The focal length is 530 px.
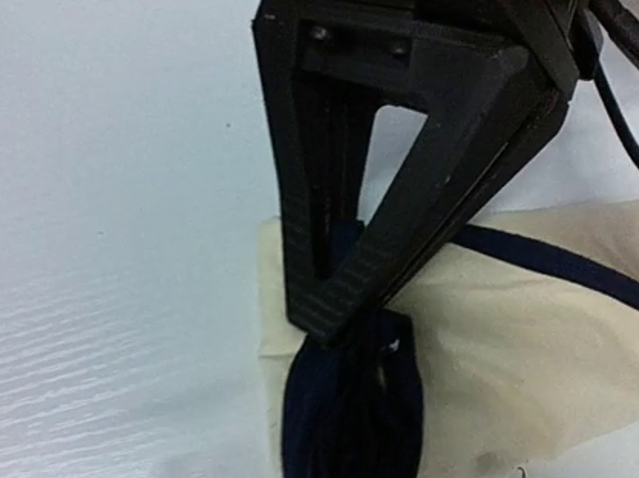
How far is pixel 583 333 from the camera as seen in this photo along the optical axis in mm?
154

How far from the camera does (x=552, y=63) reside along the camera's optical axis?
95mm

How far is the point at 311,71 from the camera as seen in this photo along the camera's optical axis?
116 millimetres

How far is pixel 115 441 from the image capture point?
0.129 meters

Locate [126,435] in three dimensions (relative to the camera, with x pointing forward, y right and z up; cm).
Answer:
(13.0, -5.3, -5.3)

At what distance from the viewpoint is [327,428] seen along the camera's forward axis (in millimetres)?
128

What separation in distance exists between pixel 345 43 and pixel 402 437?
3.90 inches

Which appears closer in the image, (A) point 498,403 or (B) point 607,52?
(A) point 498,403

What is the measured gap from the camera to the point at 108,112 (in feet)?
0.563

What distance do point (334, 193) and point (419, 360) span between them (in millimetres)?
54

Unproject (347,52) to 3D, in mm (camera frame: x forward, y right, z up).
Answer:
(108, 6, 40)

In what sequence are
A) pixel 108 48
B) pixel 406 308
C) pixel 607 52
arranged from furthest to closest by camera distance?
pixel 607 52 > pixel 108 48 > pixel 406 308

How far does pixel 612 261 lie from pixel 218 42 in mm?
170

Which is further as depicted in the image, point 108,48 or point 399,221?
point 108,48

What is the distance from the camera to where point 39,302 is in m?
0.141

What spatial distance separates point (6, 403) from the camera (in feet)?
0.418

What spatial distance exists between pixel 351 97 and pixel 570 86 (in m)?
0.056

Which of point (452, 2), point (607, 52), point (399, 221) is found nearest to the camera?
point (452, 2)

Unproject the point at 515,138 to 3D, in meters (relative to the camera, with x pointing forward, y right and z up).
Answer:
(0.108, 0.042, 0.022)

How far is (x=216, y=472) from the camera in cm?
13.0

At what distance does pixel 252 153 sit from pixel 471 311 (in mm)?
86

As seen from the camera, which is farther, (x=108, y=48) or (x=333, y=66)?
(x=108, y=48)
